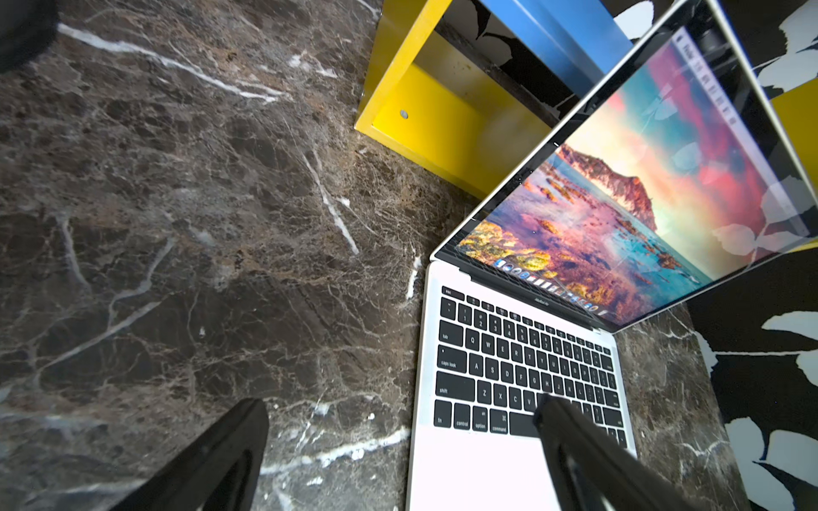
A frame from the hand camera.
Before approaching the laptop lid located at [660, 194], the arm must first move 19.8 cm to the right and 2.4 cm up.
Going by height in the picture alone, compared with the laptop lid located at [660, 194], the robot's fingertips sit lower.
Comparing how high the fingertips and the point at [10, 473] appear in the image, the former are higher.
